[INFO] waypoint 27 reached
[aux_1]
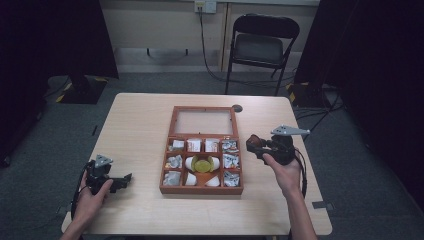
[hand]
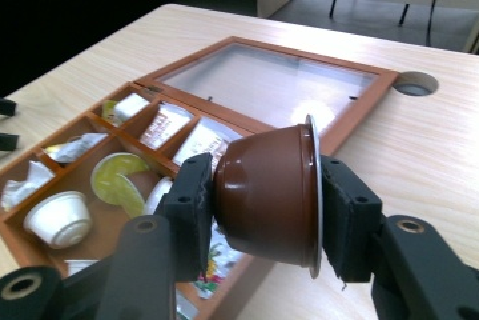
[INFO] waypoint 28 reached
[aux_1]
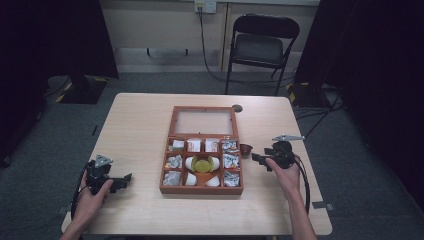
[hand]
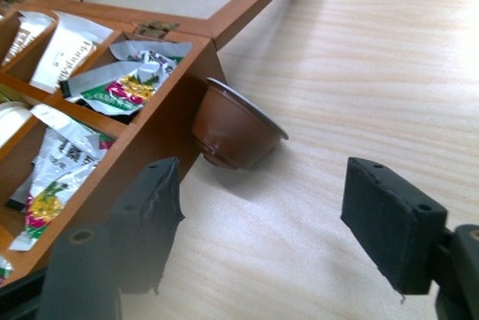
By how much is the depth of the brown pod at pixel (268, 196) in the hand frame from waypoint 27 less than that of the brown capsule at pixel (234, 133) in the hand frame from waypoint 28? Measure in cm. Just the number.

5.7

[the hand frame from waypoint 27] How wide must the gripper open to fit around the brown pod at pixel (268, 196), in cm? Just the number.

3.1

